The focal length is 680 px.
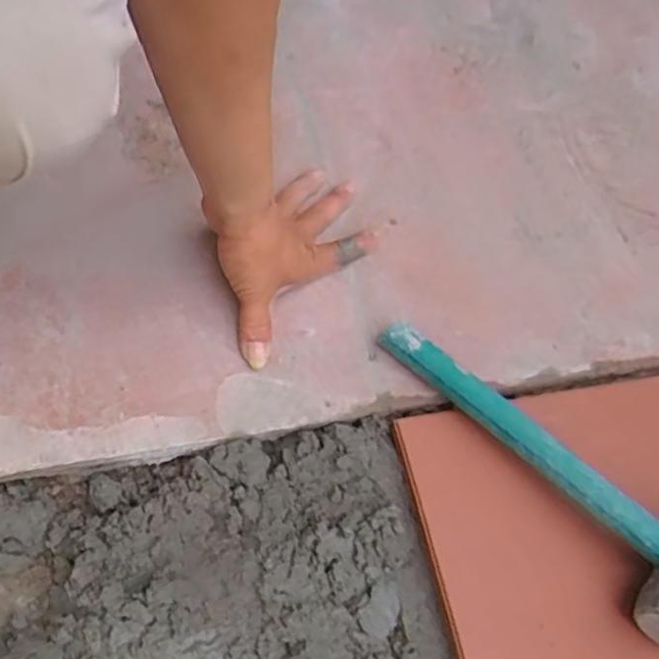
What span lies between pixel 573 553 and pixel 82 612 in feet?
1.228

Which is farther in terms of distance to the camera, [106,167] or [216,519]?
[106,167]

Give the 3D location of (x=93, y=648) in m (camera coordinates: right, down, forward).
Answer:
(-0.164, 0.223, 0.436)

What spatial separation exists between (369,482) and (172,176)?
0.312m

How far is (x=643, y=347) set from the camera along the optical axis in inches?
23.77

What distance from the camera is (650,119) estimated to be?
0.716 metres

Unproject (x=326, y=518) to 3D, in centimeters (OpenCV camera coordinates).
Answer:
(-0.4, 14.1, 49.9)

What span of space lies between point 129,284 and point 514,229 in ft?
1.094

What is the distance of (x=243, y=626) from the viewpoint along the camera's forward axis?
0.462 m

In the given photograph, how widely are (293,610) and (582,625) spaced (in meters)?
0.247

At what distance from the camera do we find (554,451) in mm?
507

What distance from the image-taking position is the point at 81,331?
51.1 centimetres

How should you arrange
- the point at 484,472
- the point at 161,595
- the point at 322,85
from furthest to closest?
the point at 322,85 > the point at 484,472 > the point at 161,595

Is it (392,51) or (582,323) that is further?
(392,51)

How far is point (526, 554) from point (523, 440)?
12.6 centimetres

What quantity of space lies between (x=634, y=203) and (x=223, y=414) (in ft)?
1.376

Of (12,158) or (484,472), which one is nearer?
(12,158)

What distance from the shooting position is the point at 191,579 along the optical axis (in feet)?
1.517

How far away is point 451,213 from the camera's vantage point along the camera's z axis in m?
0.627

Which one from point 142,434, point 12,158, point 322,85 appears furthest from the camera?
point 322,85

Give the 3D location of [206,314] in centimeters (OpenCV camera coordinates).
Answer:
(-10.1, -1.1, 54.2)

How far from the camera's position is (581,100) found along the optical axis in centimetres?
71.3

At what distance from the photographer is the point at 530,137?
2.253ft
